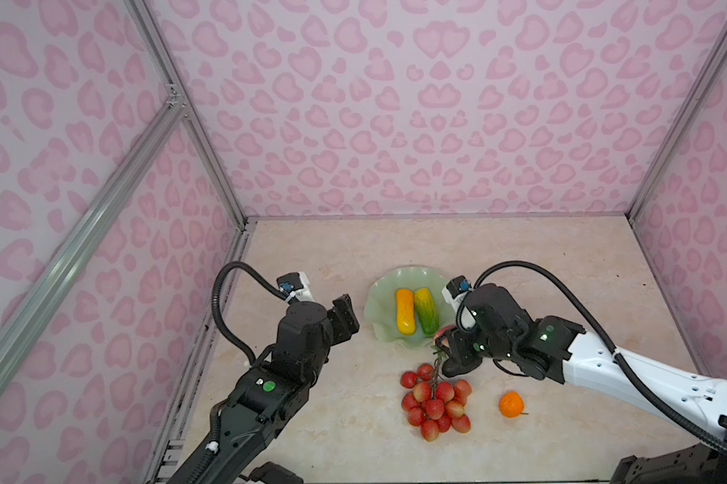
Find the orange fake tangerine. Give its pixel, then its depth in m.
(511, 405), 0.838 m
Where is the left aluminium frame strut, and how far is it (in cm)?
(172, 108), 90.9 cm
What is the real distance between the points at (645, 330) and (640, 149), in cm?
47.3
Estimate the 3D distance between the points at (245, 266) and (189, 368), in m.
0.558
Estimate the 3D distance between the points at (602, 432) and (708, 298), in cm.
42.6
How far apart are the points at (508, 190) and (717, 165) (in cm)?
49.4
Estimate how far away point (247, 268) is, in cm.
59.6
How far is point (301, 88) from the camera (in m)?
0.969
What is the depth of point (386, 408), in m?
0.873
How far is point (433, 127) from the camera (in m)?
1.053
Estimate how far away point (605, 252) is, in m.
1.153
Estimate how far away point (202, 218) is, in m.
1.088
